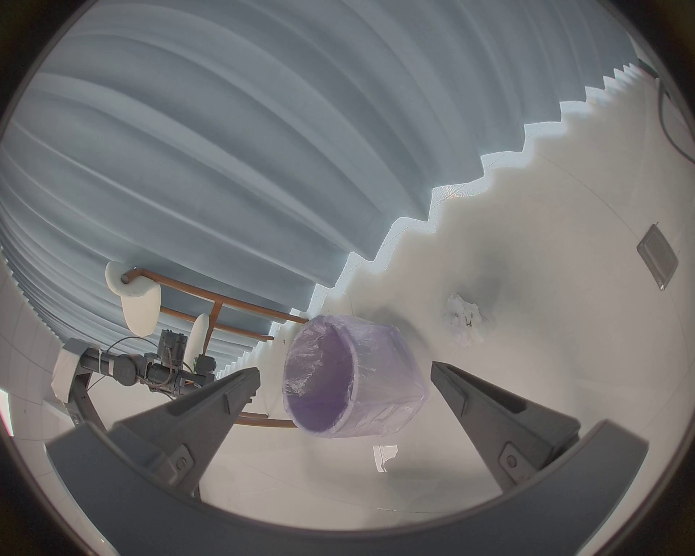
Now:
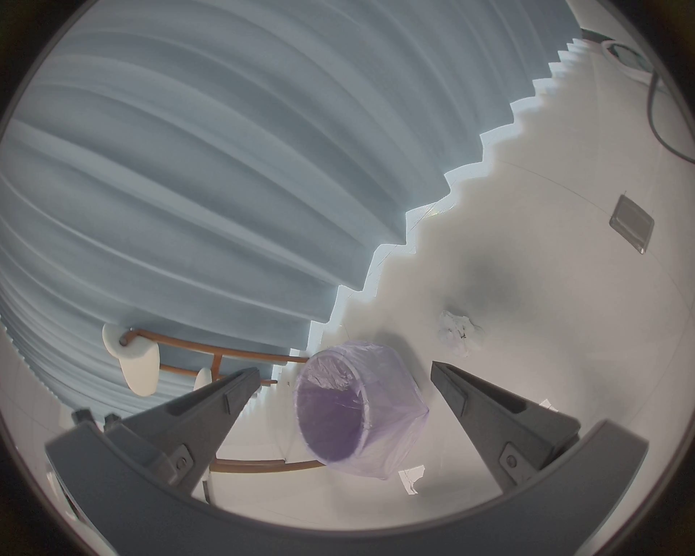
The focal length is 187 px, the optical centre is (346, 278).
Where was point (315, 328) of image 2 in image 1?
[319, 291]
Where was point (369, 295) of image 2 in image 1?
[379, 267]
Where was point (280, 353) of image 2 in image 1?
[281, 310]
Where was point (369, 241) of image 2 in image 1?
[389, 211]
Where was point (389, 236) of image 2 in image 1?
[412, 209]
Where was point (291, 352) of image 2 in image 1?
[292, 311]
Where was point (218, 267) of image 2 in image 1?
[229, 213]
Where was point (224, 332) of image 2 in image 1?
[227, 282]
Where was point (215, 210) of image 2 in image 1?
[234, 152]
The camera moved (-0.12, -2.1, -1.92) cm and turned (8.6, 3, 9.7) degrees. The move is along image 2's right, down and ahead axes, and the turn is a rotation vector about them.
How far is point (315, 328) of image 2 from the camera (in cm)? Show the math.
Same point in image 1: (319, 291)
Lens distortion: small
Corrected for the turn = (319, 291) rotated by (-8.6, -3, -9.7) degrees = (313, 325)
Disparity in y = 325 - 328 = -3 px, too small to triangulate
Depth ≈ 86.1 cm
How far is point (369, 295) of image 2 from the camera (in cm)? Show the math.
Same point in image 1: (379, 267)
Lens distortion: small
Corrected for the turn = (379, 267) rotated by (-8.6, -3, -9.7) degrees = (369, 290)
Disparity in y = 290 - 295 = -5 px, too small to triangulate
Depth ≈ 68.9 cm
